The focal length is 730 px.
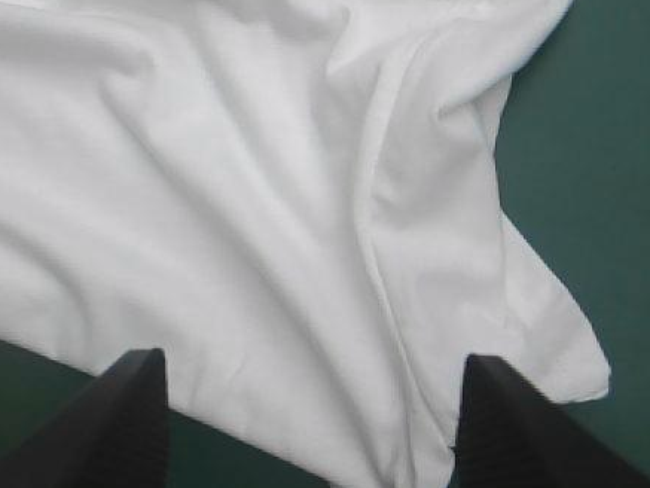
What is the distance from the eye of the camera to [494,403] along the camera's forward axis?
0.337 feet

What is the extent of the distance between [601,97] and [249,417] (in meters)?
0.198

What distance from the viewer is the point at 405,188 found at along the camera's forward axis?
300 millimetres

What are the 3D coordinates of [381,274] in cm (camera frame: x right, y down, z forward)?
(2.3, 1.2, 30.0)

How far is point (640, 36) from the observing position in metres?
0.303

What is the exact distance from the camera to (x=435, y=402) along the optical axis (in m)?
0.281

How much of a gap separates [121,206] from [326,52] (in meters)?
0.116

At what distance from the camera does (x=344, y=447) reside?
0.972ft

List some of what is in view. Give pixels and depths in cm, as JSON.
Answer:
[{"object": "T-shirt", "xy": [201, 158], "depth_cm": 32.6}]

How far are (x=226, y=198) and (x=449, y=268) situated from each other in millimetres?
100

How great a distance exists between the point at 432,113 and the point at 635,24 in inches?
3.57

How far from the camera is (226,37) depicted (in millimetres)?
330

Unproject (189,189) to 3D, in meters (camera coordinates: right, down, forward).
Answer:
(-0.061, -0.024, 0.326)

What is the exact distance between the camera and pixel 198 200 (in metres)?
0.325

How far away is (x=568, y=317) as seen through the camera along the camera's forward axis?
0.301 meters
